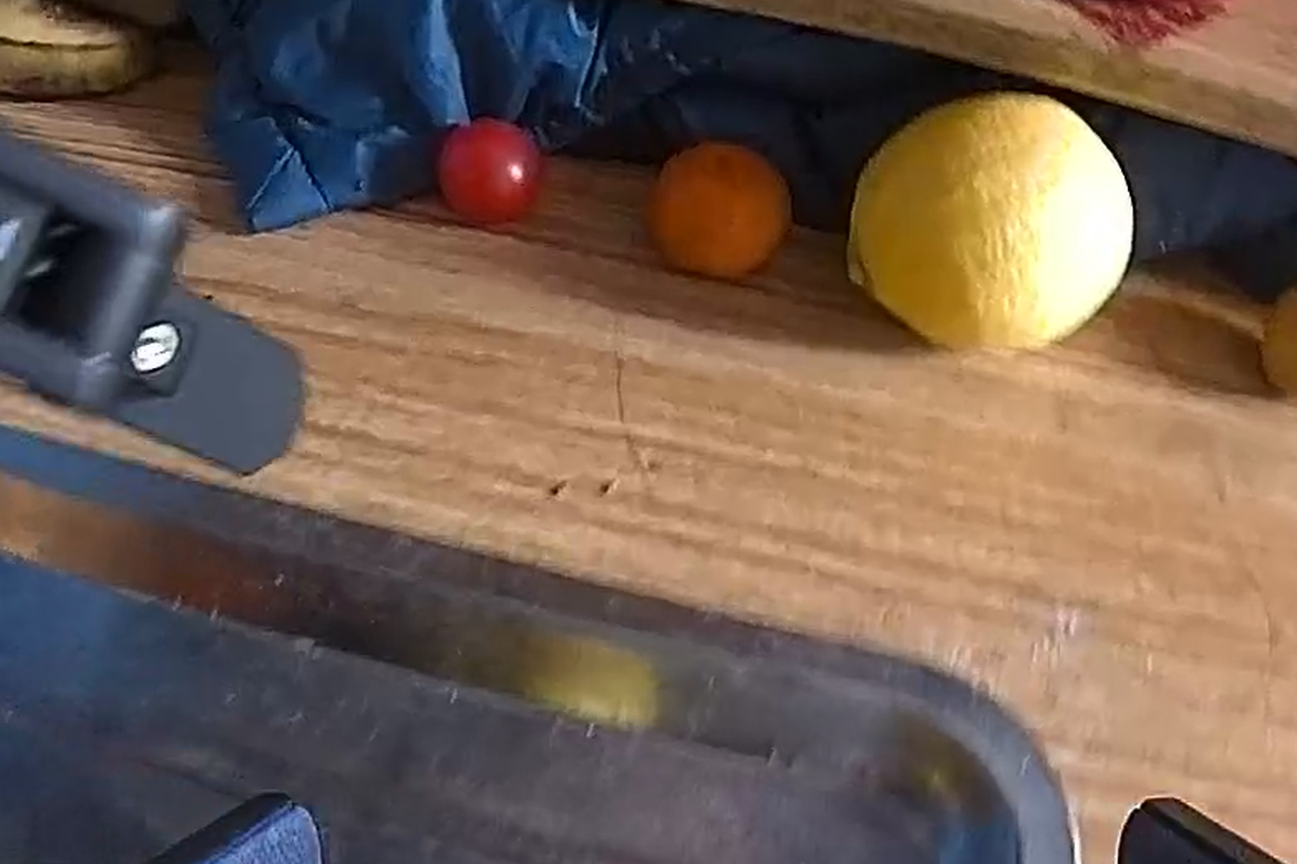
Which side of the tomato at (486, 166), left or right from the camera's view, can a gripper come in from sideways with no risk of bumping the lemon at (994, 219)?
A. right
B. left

B

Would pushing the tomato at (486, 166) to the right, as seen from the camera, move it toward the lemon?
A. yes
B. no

A

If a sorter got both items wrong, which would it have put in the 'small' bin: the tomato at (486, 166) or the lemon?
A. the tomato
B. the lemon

B

